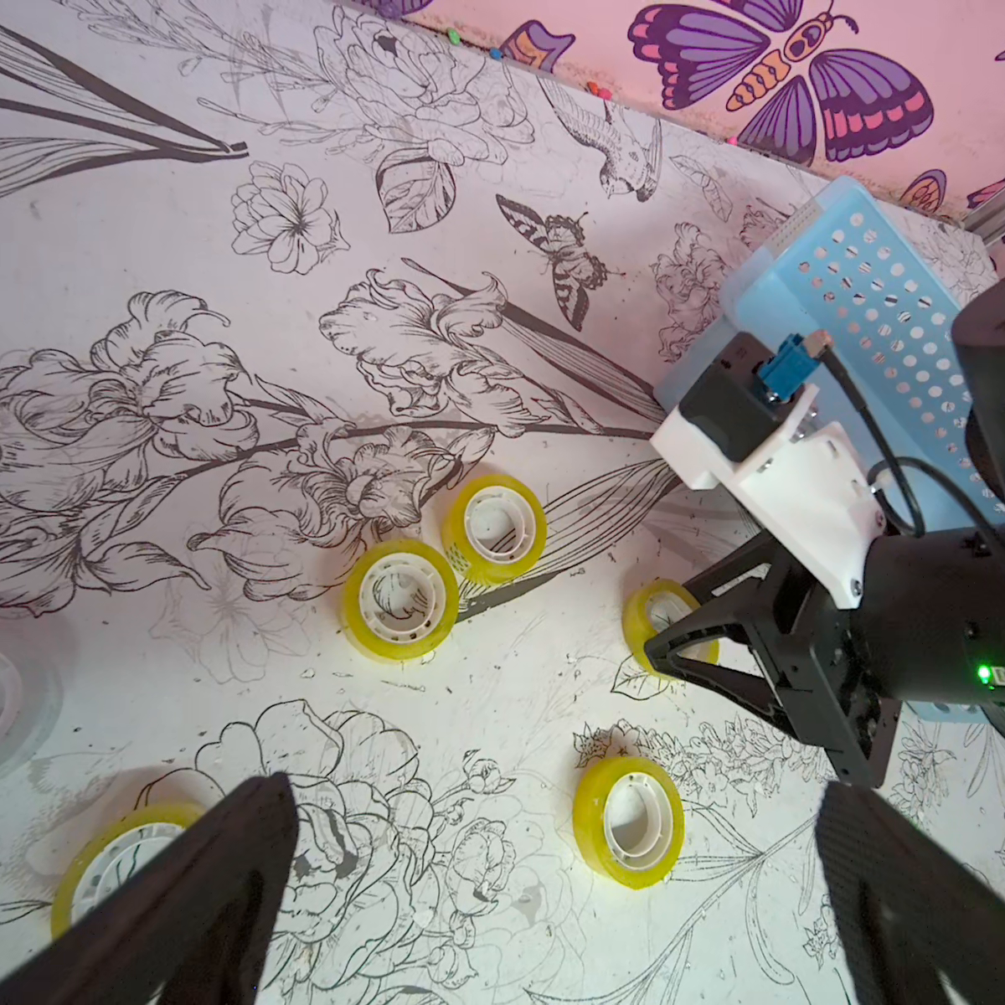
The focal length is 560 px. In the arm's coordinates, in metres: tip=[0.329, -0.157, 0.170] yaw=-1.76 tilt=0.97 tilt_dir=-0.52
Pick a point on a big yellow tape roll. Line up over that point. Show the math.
Big yellow tape roll: at (399, 598)
Going straight down, the gripper lands at: (392, 787)
Offset right in the image ≈ -0.006 m
Offset up in the image ≈ 0.072 m
Image right, in the arm's axes = (cos(yaw), sin(yaw)) = (cos(-1.76), sin(-1.76)) = (-0.188, -0.982)
Image up, in the arm's axes = (-sin(yaw), cos(yaw)) = (0.982, -0.188)
Move = offset right * image right + offset up * image up = -0.006 * (-0.188, -0.982) + 0.072 * (0.982, -0.188) = (0.072, -0.008) m
New position = tip + move = (0.329, -0.157) + (0.072, -0.008) = (0.401, -0.165) m
Distance to move = sqrt(0.072^2 + (-0.008)^2) = 0.072 m
Already lined up (within 0.02 m)? 0.072 >= 0.02, so no
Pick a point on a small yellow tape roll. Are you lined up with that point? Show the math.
Small yellow tape roll: at (627, 801)
Going straight down, the gripper lands at: (392, 787)
Offset right in the image ≈ 0.106 m
Offset up in the image ≈ -0.007 m
Image right, in the arm's axes = (cos(yaw), sin(yaw)) = (cos(-1.76), sin(-1.76)) = (-0.188, -0.982)
Image up, in the arm's axes = (-sin(yaw), cos(yaw)) = (0.982, -0.188)
Move = offset right * image right + offset up * image up = 0.106 * (-0.188, -0.982) + (-0.007) * (0.982, -0.188) = (-0.027, -0.103) m
New position = tip + move = (0.329, -0.157) + (-0.027, -0.103) = (0.302, -0.260) m
Distance to move = sqrt((-0.027)^2 + (-0.103)^2) = 0.106 m
Lined up (within 0.02 m)? 0.106 >= 0.02, so no
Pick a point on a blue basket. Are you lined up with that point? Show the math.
Blue basket: at (840, 277)
Going straight down, the gripper lands at: (392, 787)
Offset right in the image ≈ 0.262 m
Offset up in the image ≈ 0.299 m
Image right, in the arm's axes = (cos(yaw), sin(yaw)) = (cos(-1.76), sin(-1.76)) = (-0.188, -0.982)
Image up, in the arm's axes = (-sin(yaw), cos(yaw)) = (0.982, -0.188)
Move = offset right * image right + offset up * image up = 0.262 * (-0.188, -0.982) + 0.299 * (0.982, -0.188) = (0.244, -0.313) m
New position = tip + move = (0.329, -0.157) + (0.244, -0.313) = (0.573, -0.470) m
Distance to move = sqrt(0.244^2 + (-0.313)^2) = 0.397 m
Lined up (within 0.02 m)? 0.397 >= 0.02, so no
